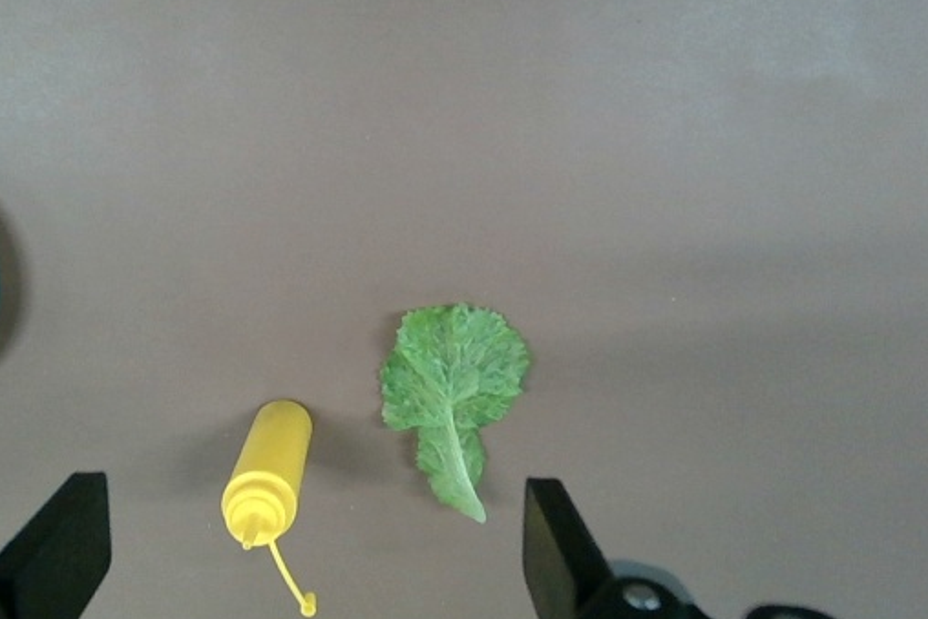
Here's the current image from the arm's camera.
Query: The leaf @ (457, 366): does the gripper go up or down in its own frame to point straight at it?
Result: For pointing at the leaf @ (457, 366), the required vertical shift in the gripper's own frame is down.
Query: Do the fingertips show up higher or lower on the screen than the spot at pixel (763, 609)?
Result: In the picture, the fingertips appear higher than the spot at pixel (763, 609).
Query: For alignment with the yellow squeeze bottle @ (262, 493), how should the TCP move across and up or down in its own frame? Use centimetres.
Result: It's 5.3 centimetres to the left and 12.8 centimetres down in the gripper's frame.
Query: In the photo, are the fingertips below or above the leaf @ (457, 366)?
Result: The fingertips appear below the leaf @ (457, 366) in the photo.
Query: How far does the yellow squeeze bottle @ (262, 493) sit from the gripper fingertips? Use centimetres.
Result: Looks like 29.1 centimetres.
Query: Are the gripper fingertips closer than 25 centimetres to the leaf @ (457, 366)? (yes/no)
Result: no
